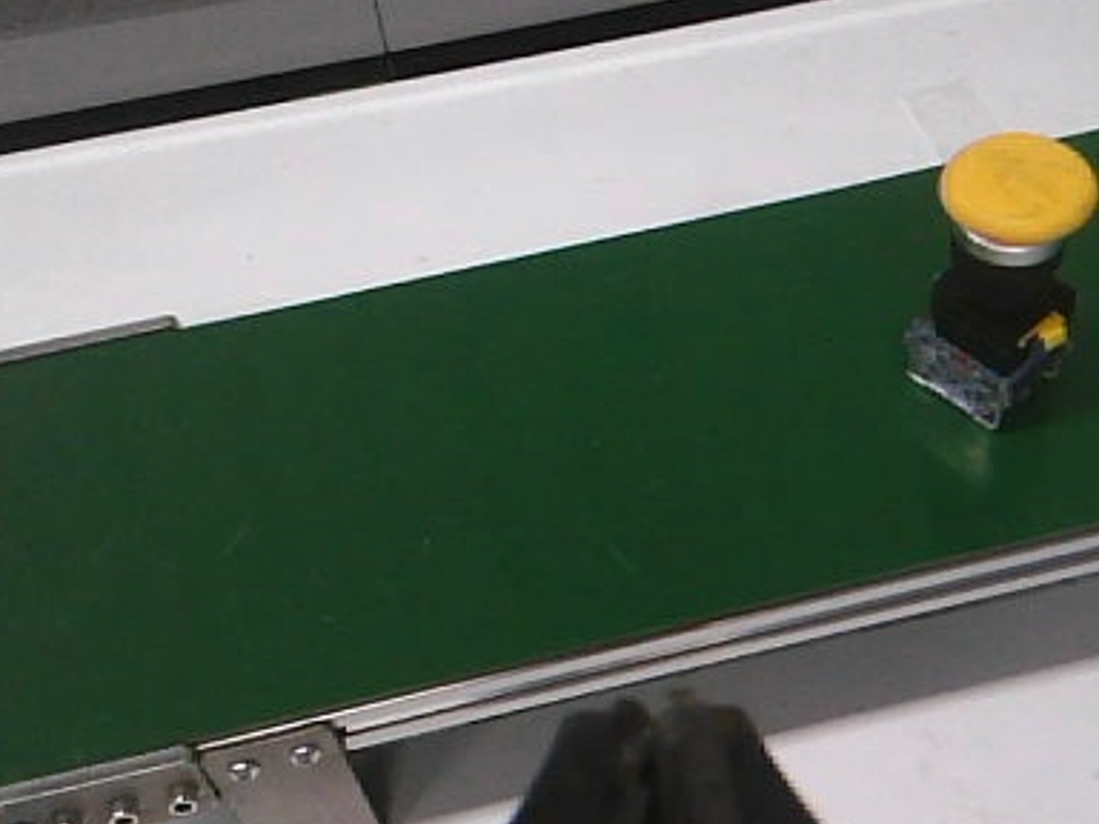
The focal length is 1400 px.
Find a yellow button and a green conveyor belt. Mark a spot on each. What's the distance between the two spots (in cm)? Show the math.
Yellow button: at (1014, 187), depth ≈ 35.0 cm
Green conveyor belt: at (207, 530), depth ≈ 39.1 cm
Offset across the image ≈ 23.1 cm
Depth offset = 39.1 - 35.0 = 4.1 cm
Distance = √(offset across the image² + depth offset²) = √(23.1² + 4.1²) = 23.5 cm
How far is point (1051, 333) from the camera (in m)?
0.368
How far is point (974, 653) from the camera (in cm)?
43.1
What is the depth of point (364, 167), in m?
0.590
